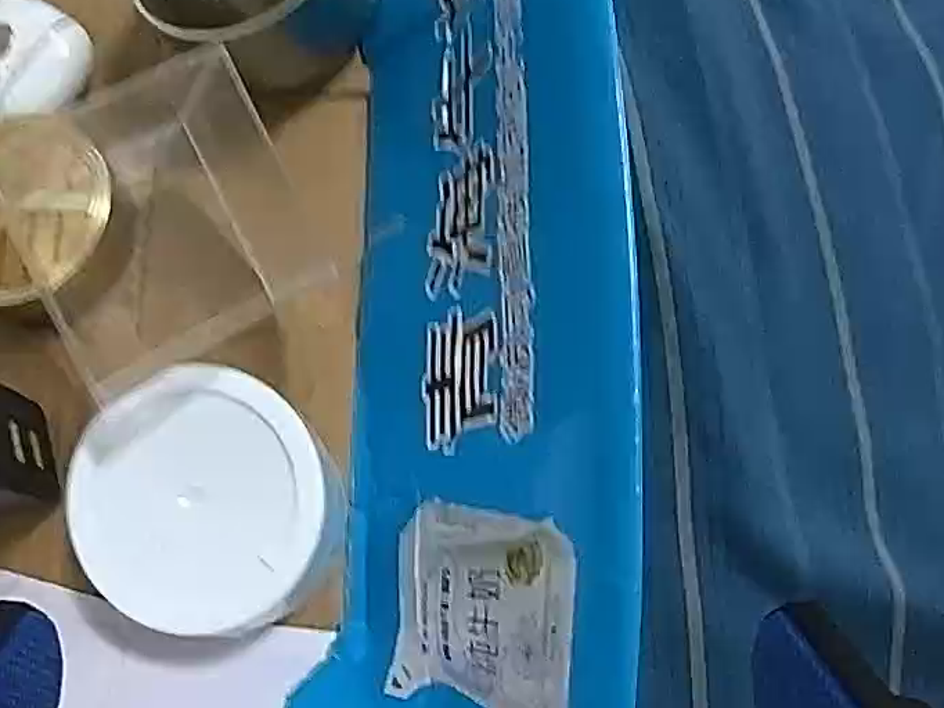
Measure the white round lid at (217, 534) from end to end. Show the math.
Actual span ≈ 6.6 cm
Opposite edges: (129, 393), (271, 621)
Apparent span = √((271 − 129)² + (621 − 393)²) = 269 px
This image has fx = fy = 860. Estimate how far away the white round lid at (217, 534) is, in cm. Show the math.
Distance = focal length × actual span ÷ apparent span = 860 × 6.6 ÷ 269 = 21.1 cm
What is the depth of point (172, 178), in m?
0.262
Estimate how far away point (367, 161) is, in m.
0.259
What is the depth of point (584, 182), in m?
0.152
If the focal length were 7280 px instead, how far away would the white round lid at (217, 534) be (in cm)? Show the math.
Distance = focal length × actual span ÷ apparent span = 7280 × 6.6 ÷ 269 = 178.6 cm
